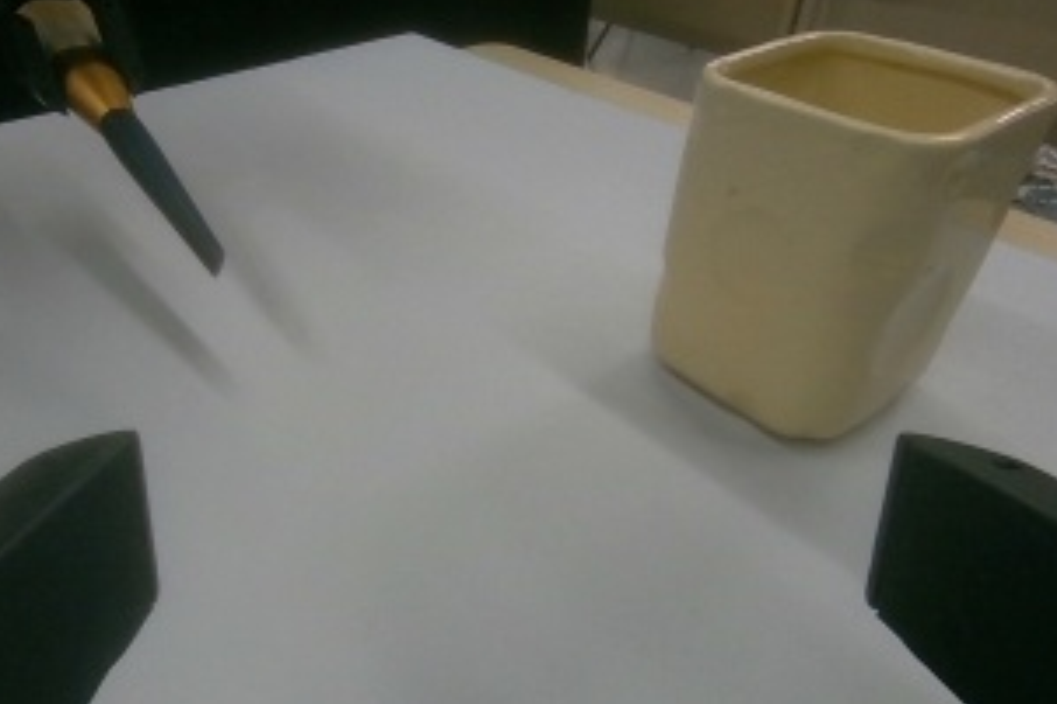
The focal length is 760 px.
Input: What's the minimum gripper opening that fits around the cup?
Output: 9.7 centimeters
Input: What's the range from the camera to the cup?
Output: 20.9 centimeters
